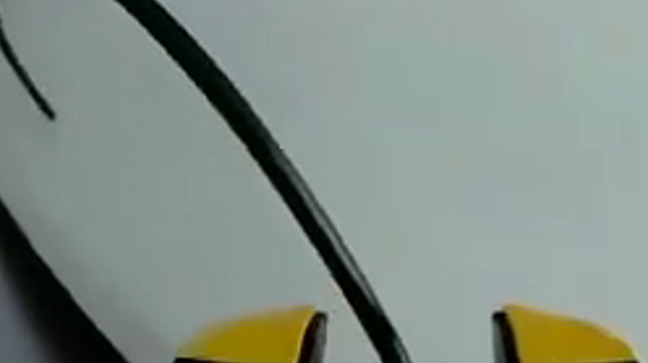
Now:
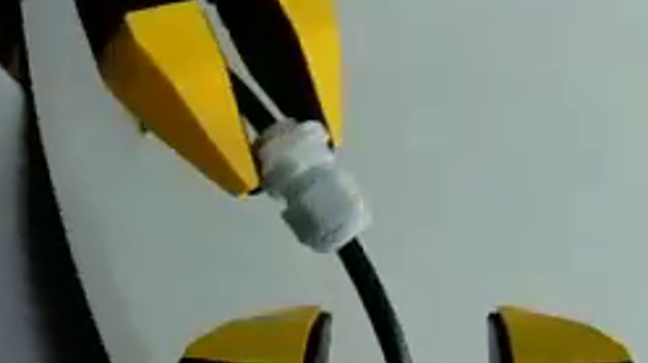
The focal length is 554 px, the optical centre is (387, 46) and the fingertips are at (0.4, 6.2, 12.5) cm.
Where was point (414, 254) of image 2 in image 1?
[352, 132]
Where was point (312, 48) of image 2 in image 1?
out of view
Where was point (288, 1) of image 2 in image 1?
out of view
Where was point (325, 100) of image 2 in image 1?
out of view
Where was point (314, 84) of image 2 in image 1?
out of view
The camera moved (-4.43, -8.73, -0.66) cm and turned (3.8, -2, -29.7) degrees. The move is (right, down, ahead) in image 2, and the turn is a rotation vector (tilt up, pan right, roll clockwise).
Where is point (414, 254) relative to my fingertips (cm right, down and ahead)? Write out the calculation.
Same point in image 1: (352, 132)
Lens distortion: too large to triangulate
Depth ≈ 32.4 cm
Right of the camera ≈ 1.6 cm
Down from the camera ≈ 12.9 cm
From the fingertips = (right, down, depth) - fingertips = (1.6, 12.9, 32.4) - (0.4, 6.2, 12.5) = (1.2, 6.7, 19.9) cm
Between the fingers? no
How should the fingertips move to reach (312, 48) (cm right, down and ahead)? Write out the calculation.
Same point in image 1: out of view, so can't triangulate
Depth ≈ 14.1 cm
Right of the camera = (x - centre x) × depth / focal length = (312 - 387) × 14.1 / 554 = -1.9 cm
Down from the camera = (y - centre y) × depth / focal length = (48 - 46) × 14.1 / 554 = 0.1 cm
From the fingertips = (right, down, depth) - fingertips = (-1.9, 0.1, 14.1) - (0.4, 6.2, 12.5) = (-2.3, -6.1, 1.6) cm
Between the fingers? no
